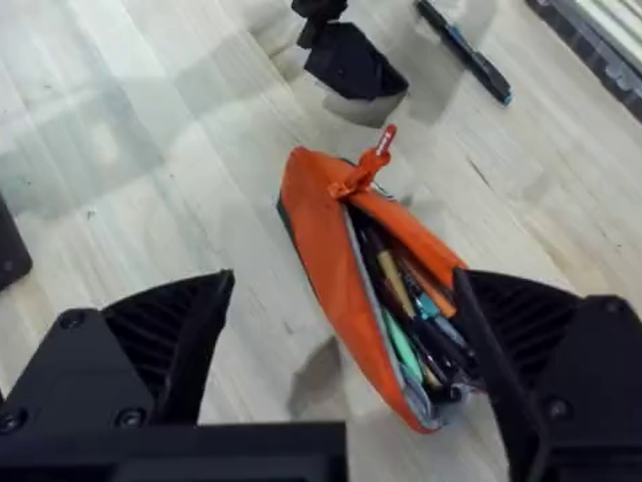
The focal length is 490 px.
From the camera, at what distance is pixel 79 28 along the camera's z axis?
0.517 m

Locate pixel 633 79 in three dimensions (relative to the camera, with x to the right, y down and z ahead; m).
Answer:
(0.254, -0.131, 0.386)

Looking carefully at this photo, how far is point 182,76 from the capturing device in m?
0.484

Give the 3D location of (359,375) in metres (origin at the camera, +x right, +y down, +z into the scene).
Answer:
(0.031, 0.108, 0.395)

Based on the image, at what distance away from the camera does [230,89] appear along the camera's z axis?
473 mm

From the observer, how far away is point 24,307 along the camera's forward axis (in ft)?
1.485

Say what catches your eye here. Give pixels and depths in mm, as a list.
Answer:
- bag [333,255]: 351 mm

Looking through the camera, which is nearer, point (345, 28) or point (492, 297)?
point (492, 297)

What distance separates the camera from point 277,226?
43.4cm

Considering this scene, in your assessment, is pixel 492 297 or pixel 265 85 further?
pixel 265 85

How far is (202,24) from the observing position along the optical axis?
0.496 metres

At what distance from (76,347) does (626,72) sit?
1.440 feet

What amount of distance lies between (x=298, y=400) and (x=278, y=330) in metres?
0.059

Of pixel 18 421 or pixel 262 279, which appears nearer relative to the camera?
pixel 18 421

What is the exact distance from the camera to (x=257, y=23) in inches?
19.14

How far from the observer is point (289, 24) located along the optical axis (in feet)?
1.577

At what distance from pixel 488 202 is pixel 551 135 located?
3.24 inches

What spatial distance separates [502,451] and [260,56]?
1.333 feet
